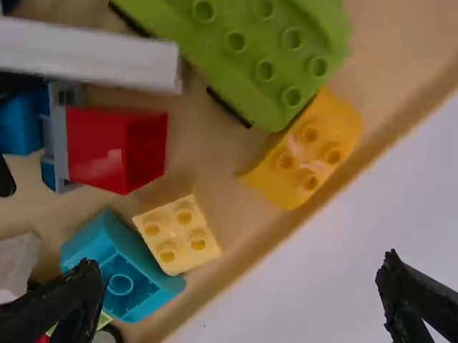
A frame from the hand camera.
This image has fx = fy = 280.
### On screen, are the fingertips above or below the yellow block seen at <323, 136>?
below

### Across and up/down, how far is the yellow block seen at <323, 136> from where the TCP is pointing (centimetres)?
right: 4.2cm / up: 3.0cm

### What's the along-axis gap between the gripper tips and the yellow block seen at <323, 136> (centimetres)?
5.9cm

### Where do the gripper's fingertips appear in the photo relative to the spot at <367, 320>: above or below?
above

